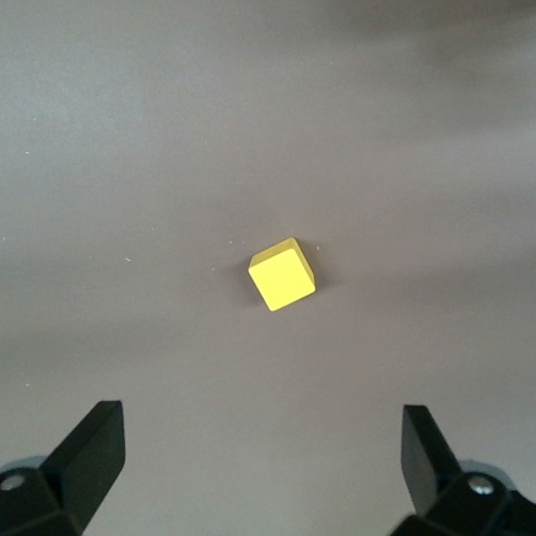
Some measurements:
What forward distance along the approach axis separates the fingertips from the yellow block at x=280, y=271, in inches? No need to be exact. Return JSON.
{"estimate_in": 11}
